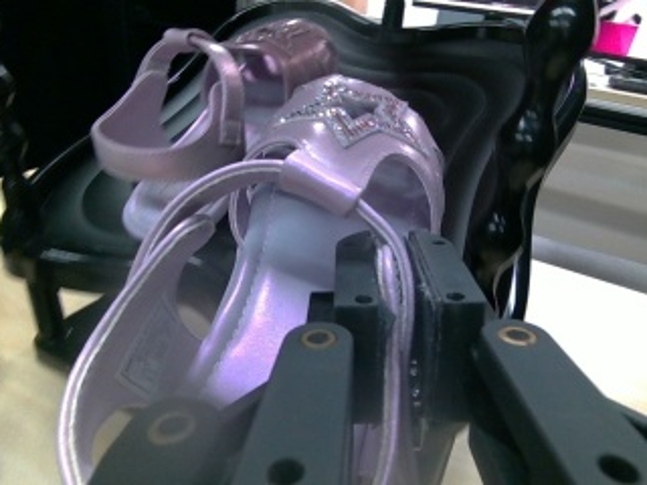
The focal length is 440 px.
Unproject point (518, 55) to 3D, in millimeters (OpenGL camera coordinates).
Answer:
(132, 127, -288)

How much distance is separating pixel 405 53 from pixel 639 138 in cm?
124.3

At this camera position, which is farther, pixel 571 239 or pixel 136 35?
pixel 571 239

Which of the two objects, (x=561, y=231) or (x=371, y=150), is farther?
(x=561, y=231)

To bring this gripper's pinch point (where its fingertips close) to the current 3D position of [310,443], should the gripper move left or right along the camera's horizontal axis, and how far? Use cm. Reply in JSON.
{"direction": "left", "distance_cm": 1.7}

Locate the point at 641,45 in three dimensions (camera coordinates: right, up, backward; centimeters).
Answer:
(105.1, 65.2, -137.5)

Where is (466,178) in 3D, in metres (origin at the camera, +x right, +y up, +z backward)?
(0.081, 0.036, -0.244)

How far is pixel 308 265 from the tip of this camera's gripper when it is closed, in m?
0.029

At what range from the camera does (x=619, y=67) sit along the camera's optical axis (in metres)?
1.423

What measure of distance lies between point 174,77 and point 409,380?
323mm

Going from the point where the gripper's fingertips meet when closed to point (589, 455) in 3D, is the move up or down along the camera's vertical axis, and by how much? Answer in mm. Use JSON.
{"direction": "down", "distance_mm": 17}

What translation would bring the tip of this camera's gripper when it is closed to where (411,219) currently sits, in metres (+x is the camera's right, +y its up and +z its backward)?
(0.012, 0.014, -0.027)

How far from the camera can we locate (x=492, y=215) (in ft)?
0.415

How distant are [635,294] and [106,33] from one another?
1405mm

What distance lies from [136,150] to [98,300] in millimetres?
194

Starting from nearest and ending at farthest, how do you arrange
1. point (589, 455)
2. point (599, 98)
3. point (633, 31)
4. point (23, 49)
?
point (589, 455) → point (23, 49) → point (599, 98) → point (633, 31)

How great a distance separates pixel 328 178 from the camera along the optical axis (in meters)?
0.098

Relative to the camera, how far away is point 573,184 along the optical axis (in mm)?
1348

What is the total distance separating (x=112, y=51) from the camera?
1297mm

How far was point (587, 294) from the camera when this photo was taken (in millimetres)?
418

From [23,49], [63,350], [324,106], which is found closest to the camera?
[324,106]

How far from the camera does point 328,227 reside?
0.456ft

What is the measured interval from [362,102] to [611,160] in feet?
4.667

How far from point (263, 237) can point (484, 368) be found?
0.287 feet

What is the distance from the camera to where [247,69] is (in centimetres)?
26.8

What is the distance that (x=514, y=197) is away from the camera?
121mm

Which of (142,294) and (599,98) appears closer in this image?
(142,294)
